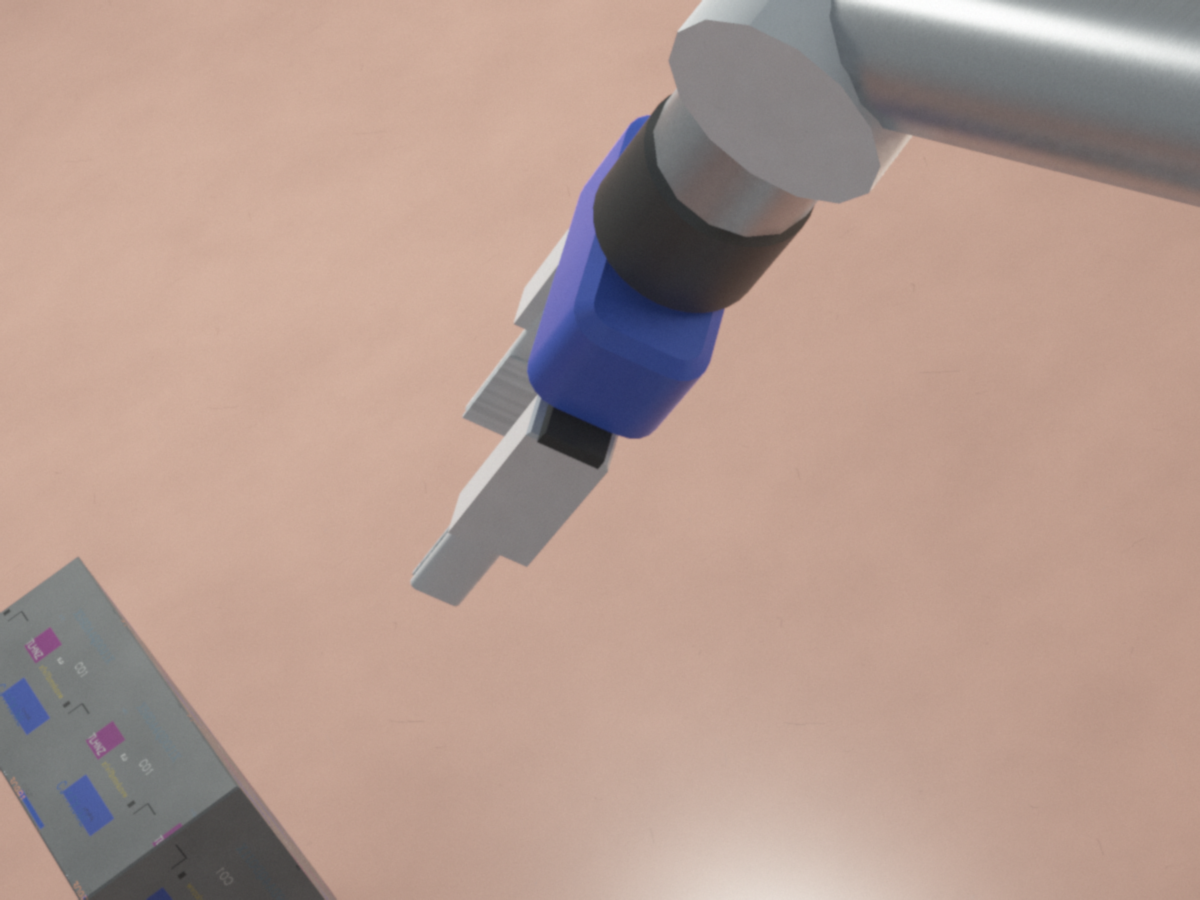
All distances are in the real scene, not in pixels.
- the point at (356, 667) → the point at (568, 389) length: 0.5 meters
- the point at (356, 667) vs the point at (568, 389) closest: The point at (568, 389)
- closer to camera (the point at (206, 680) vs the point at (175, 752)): The point at (175, 752)
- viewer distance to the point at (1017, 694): 1.4 meters
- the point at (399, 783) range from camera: 1.5 meters
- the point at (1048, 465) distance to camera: 1.5 meters
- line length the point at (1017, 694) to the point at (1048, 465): 0.1 meters
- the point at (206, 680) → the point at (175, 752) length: 0.3 meters
